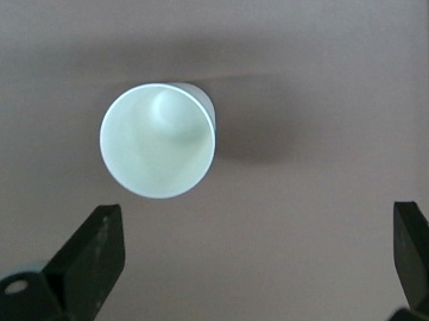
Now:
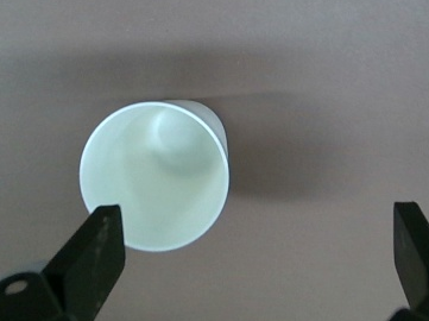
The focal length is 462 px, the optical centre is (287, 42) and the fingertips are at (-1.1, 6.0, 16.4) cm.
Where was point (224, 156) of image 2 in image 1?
[211, 127]
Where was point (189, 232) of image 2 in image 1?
[184, 184]
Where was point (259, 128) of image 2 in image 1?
[242, 104]
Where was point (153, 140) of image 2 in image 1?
[155, 115]
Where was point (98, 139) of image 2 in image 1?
[111, 116]
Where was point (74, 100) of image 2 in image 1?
[88, 85]
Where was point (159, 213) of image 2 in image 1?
[160, 171]
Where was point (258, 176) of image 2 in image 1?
[240, 142]
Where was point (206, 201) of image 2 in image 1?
[197, 162]
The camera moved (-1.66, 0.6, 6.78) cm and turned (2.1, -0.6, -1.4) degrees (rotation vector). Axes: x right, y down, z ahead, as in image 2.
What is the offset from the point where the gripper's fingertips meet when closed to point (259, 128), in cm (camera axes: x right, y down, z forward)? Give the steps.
In image 1: (242, 104)
Lens distortion: small, but the parallax is too slight for a reliable depth
Depth by eye ≈ 31.3 cm
Right of the camera = (x − centre x) × depth ÷ focal length = (259 − 287) × 31.3 ÷ 462 = -1.9 cm
Down from the camera = (y − centre y) × depth ÷ focal length = (128 − 42) × 31.3 ÷ 462 = 5.8 cm
Offset = (right, down, depth) − fingertips = (-1.9, 5.8, 31.3) − (-1.1, 6.0, 16.4) = (-0.8, -0.2, 14.9) cm
Between the fingers? no
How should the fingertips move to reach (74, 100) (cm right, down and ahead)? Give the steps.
In image 1: (88, 85)
Lens distortion: small
Corrected for the turn = (88, 85) rotated by (-2.1, 0.6, 1.4) degrees = (92, 97)
Parallax in x = 92 − 74 = 18 px
Pixels from centre = 92 − 287 = -195 px
Depth = (focal length × move right − pixels from centre × move ahead) ÷ parallax = (462 × (-1.66) − (-195) × 6.78) ÷ 18 = (-766.92 − (-1322.1)) ÷ 18 = 555.18 ÷ 18 = 30.8 cm
Right of the camera ≈ -14.3 cm
Down from the camera ≈ 3.9 cm
Offset = (right, down, depth) − fingertips = (-14.3, 3.9, 30.8) − (-1.1, 6.0, 16.4) = (-13.2, -2.1, 14.4) cm
Between the fingers? no
